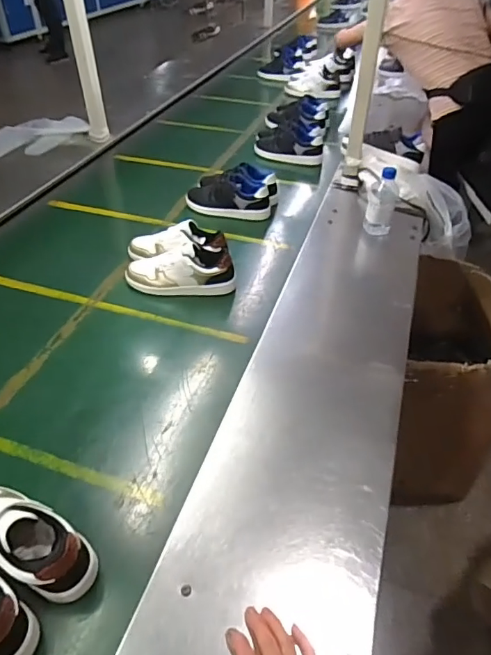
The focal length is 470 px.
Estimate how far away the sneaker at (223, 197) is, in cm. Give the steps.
Edge pixels: (185, 195), (271, 207)
Actual span across the view ≈ 23.6 cm
Apparent span = √((271 − 185)² + (207 − 195)²) = 87 px
Depth = focal length × actual span ÷ apparent span = 470 × 23.6 ÷ 87 = 127.5 cm
